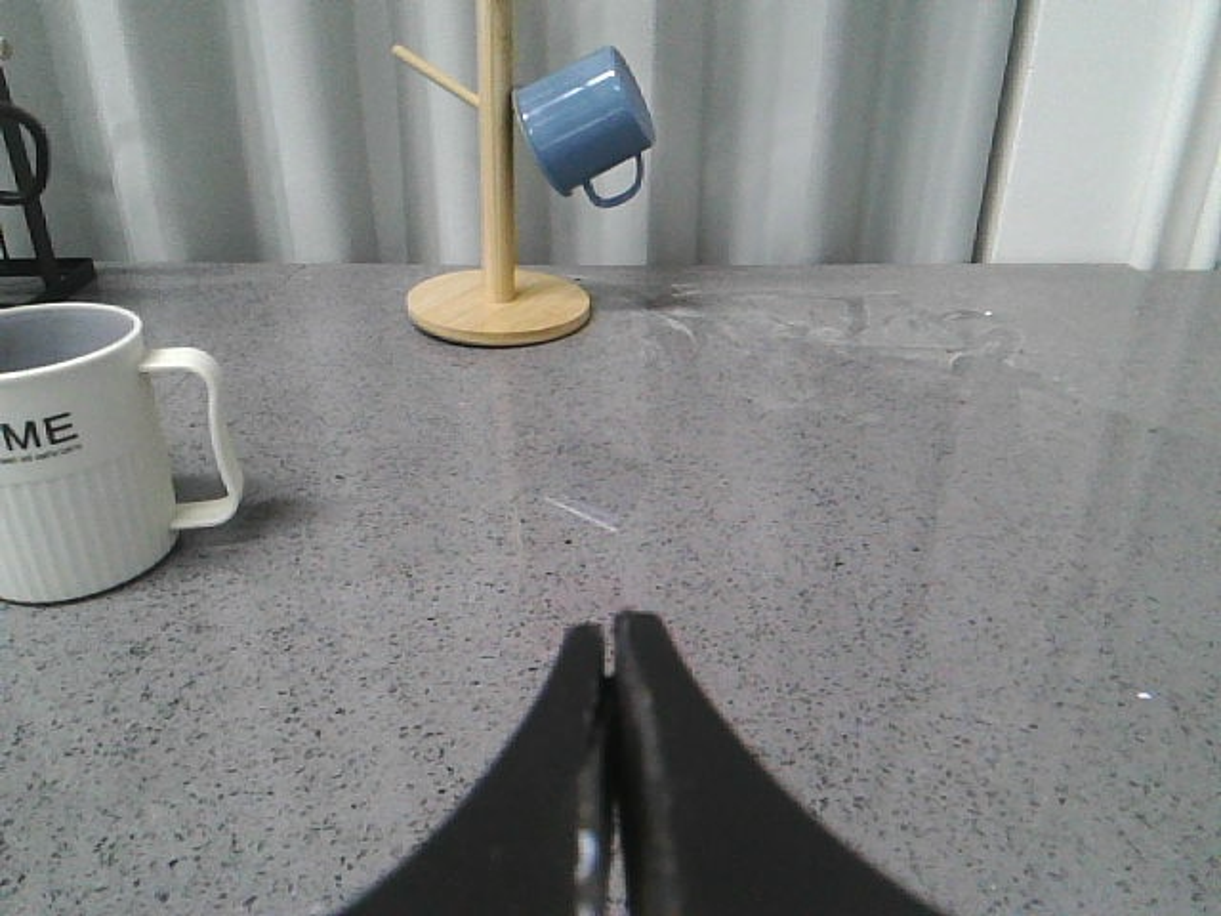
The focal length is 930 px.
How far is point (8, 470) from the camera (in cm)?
32.2
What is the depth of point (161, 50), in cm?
70.6
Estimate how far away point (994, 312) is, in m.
0.666
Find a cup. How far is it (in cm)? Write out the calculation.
Pixel: (90, 516)
Opposite edges: (121, 310), (121, 582)
Span in pixels = 582 − 310 = 272 px
True span ≈ 10.6 cm
Distance = focal length × true span ÷ span in pixels = 930 × 10.6 ÷ 272 = 36.2 cm
